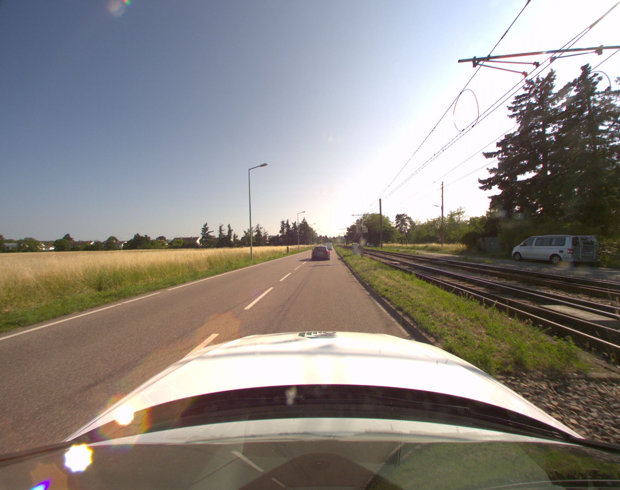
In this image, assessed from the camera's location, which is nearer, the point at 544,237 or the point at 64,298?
the point at 64,298

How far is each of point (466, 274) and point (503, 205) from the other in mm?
25606

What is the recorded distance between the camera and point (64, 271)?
272 inches

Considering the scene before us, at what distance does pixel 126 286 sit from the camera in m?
7.29

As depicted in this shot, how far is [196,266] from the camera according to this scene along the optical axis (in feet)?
45.1

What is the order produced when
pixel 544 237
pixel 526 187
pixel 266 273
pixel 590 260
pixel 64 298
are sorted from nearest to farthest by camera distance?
pixel 64 298, pixel 266 273, pixel 590 260, pixel 544 237, pixel 526 187

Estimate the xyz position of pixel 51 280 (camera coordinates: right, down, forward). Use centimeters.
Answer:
(-744, 103, 658)

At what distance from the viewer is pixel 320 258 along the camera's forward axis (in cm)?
2225

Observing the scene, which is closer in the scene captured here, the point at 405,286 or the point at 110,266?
the point at 405,286

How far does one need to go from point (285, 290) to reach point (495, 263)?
1526 cm

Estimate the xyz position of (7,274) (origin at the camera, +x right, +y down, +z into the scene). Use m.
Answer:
(-7.21, 0.71, 5.45)

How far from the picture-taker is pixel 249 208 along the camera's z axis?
20.7 m

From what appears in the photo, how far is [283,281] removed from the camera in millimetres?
10145

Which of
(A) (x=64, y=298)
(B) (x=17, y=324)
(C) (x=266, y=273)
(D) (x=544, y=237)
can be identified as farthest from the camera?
(D) (x=544, y=237)

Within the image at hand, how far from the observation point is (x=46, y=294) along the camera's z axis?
631cm

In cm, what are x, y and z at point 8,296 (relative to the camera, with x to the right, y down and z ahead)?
(-725, 123, 550)

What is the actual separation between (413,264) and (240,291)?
14133 mm

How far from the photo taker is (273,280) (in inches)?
405

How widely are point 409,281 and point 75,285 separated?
1059 cm

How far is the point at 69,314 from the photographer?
5.44 meters

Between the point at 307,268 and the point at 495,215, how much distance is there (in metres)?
30.0

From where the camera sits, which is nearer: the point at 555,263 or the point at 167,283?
the point at 167,283

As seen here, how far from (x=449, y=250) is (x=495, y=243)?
28.9 feet
